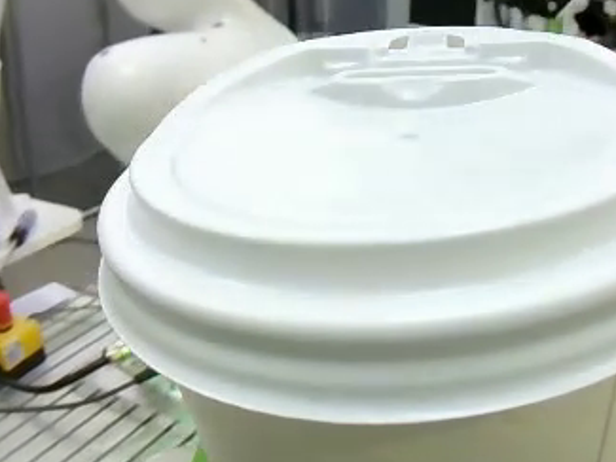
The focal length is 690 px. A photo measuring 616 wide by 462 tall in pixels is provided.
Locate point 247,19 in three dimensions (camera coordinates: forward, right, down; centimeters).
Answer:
(67.9, -6.5, -21.4)

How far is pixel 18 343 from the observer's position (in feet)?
2.692

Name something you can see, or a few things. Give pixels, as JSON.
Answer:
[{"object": "lidded cup", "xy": [416, 343]}]

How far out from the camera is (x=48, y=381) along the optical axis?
80.8 cm

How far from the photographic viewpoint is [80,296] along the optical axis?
3.388ft

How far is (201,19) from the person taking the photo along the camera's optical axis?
66.7cm

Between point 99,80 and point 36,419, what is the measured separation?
0.397m

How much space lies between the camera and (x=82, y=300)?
1015mm

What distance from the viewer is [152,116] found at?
24.05 inches

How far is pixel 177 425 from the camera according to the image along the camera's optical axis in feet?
2.378

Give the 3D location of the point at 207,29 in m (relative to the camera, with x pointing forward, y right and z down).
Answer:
(0.663, -0.103, -0.199)

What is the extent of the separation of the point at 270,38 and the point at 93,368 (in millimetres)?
405

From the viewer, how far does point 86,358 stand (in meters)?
0.857
